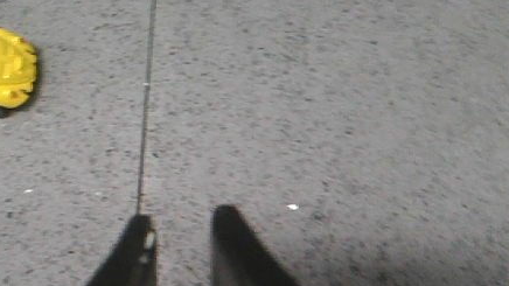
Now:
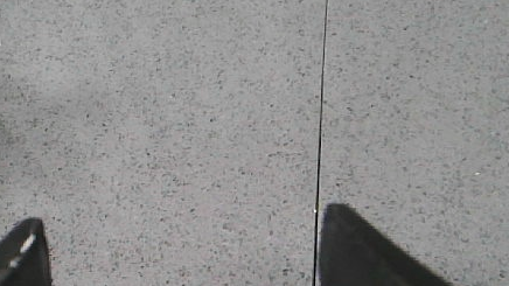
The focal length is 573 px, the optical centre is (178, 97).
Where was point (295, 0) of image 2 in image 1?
out of view
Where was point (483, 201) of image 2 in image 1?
[330, 56]
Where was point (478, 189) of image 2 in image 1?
[324, 44]
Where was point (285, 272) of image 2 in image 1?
[108, 153]
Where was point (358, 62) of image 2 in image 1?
out of view
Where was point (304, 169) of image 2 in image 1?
[134, 39]
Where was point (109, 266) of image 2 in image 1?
out of view
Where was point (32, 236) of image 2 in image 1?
on the gripper
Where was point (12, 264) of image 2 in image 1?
on the gripper
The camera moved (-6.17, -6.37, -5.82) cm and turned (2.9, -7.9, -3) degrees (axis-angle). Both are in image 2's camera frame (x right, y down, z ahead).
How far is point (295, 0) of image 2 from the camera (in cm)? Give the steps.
Same point in image 1: out of view, so can't triangulate
Depth by eye ≈ 45.8 cm
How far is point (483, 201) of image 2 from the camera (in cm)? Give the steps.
Same point in image 1: (330, 56)
Lens distortion: small
Corrected for the turn = (330, 56) rotated by (-2.9, 7.9, 3) degrees = (419, 94)
Disparity in y = 94 - 201 = -107 px
Pixels from centre = 94 - 97 = -3 px
Depth = (focal length * move down - pixels from centre * move ahead) / disparity = (573 * (-6.37) - (-3) * (-5.82)) / (-107) = (-3650.01 - 17.46) / (-107) = -3667.47 / (-107) = 34.3 cm
